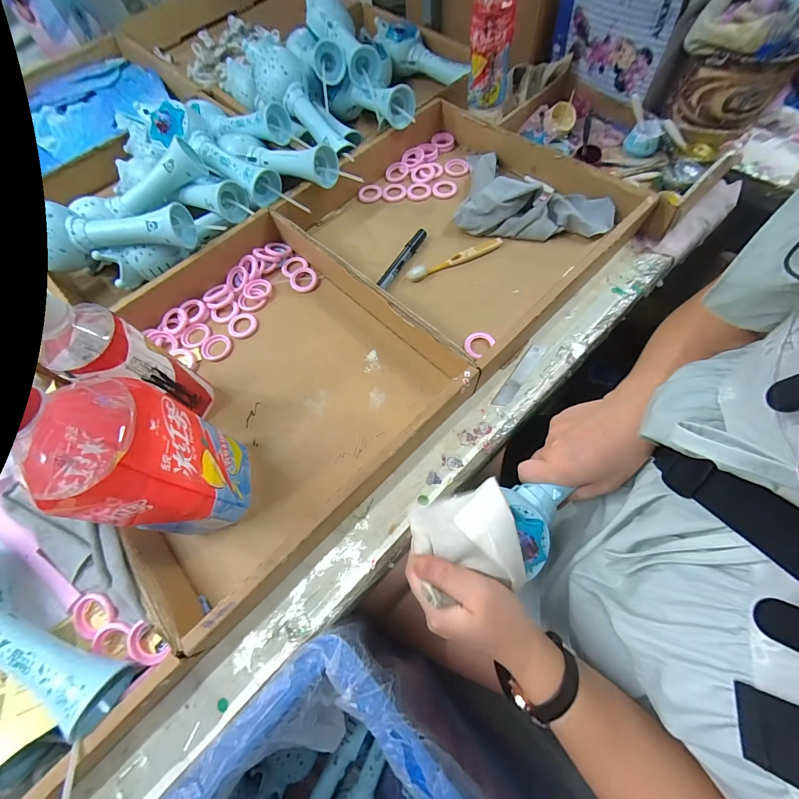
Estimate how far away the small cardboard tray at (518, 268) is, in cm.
48.0
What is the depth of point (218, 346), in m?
0.44
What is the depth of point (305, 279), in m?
0.47
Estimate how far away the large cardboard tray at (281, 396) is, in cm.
39.3
